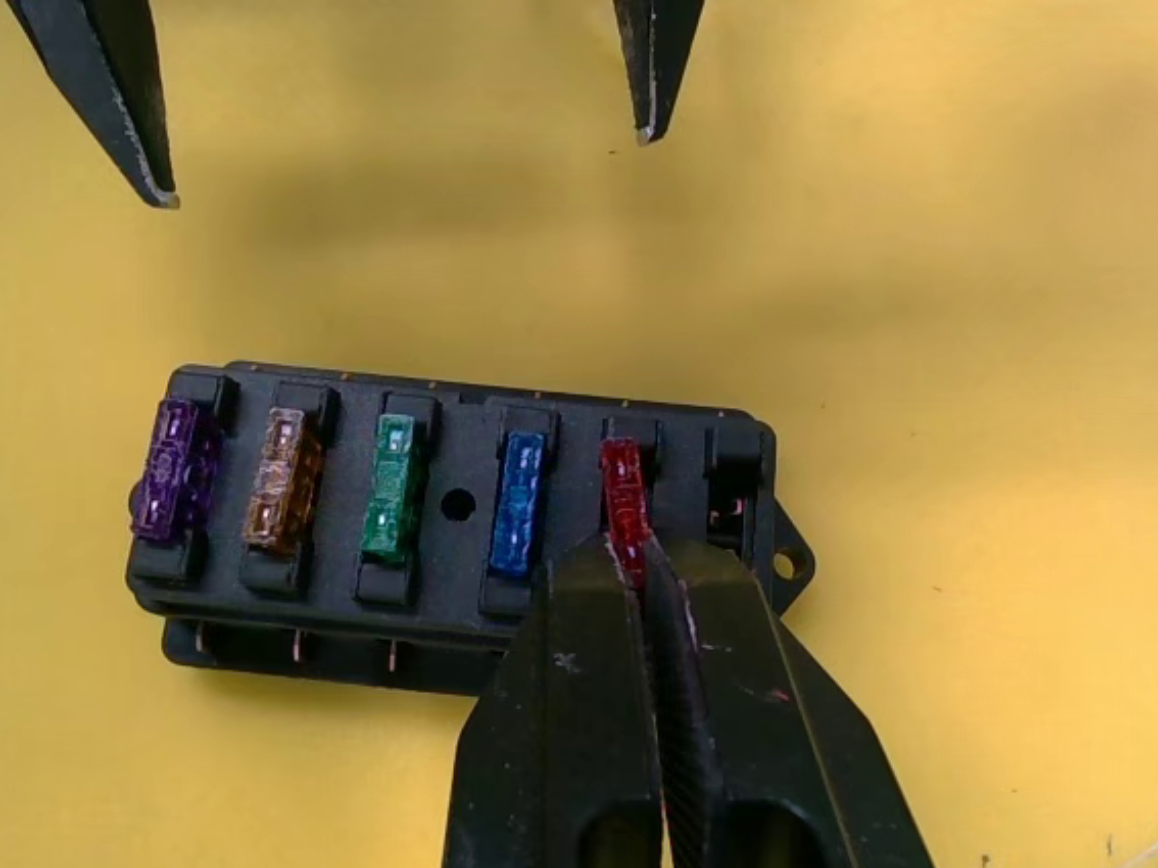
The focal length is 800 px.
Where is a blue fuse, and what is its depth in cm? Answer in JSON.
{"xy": [525, 448], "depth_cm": 11.1}
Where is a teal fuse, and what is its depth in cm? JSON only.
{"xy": [399, 460], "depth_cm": 11.1}
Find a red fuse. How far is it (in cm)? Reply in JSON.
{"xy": [621, 458], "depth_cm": 10.9}
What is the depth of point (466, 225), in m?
0.152
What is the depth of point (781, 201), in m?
0.155
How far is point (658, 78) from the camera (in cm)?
11.2
